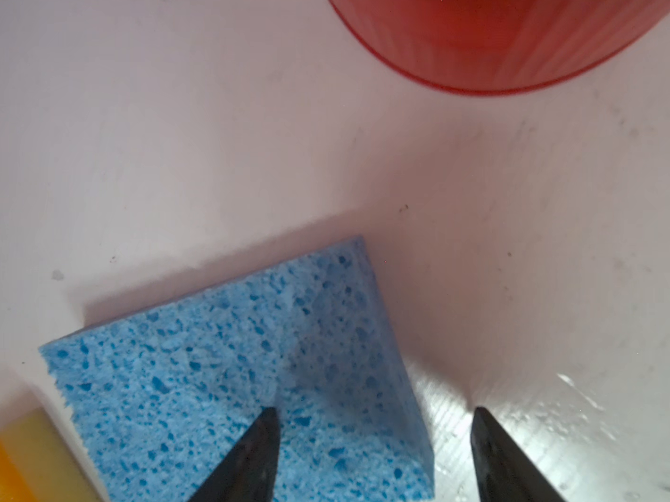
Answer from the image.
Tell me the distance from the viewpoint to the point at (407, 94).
0.084m
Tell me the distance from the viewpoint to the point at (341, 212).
0.098m
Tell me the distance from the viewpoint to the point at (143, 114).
0.112m
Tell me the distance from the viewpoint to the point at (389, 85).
0.085m
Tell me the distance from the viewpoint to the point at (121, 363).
0.115m
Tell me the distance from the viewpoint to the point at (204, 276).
0.116m
